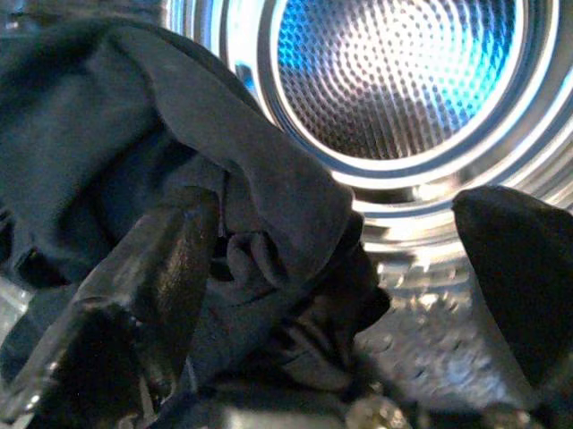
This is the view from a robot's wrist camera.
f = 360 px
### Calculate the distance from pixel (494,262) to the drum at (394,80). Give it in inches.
17.3

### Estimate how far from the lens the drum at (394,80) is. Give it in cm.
46.8

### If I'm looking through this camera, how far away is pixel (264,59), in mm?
519

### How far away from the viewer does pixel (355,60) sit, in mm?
480

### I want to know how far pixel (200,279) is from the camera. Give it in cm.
8.0

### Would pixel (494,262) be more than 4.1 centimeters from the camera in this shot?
yes

